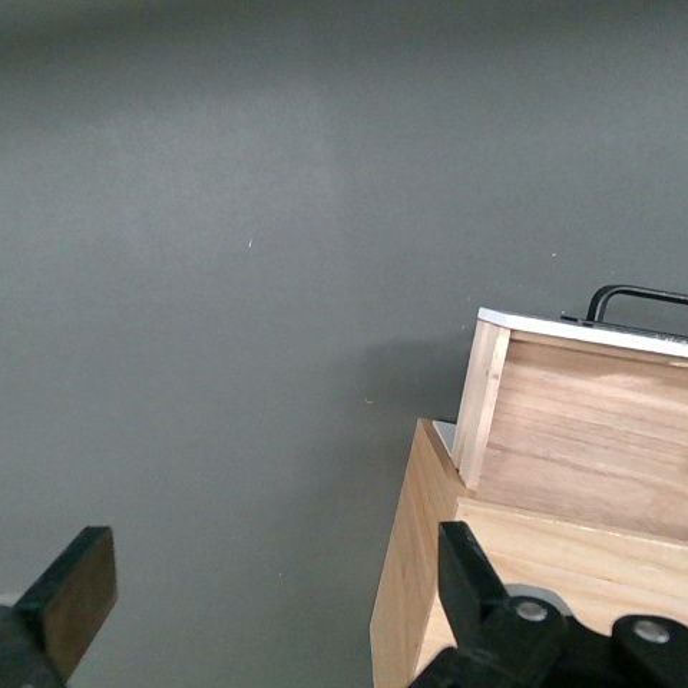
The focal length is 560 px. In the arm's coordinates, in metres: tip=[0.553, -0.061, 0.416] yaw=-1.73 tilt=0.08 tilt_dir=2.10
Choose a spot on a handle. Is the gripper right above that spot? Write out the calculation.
Handle: pixel (668, 300)
Going straight down, the gripper lands at: (329, 354)
Offset right in the image ~ 0.264 m
Offset up in the image ~ 0.060 m
Image right, in the arm's axes = (cos(yaw), sin(yaw)) = (cos(-1.73), sin(-1.73)) = (-0.159, -0.987)
Image up, in the arm's axes = (-sin(yaw), cos(yaw)) = (0.987, -0.159)
Move = offset right * image right + offset up * image up = 0.264 * (-0.159, -0.987) + 0.060 * (0.987, -0.159) = (0.017, -0.270) m
New position = tip + move = (0.553, -0.061) + (0.017, -0.270) = (0.570, -0.331) m
Distance to move = sqrt(0.017**2 + (-0.270)**2) = 0.271 m
Lined up (within 0.02 m)? 0.271 >= 0.02, so no
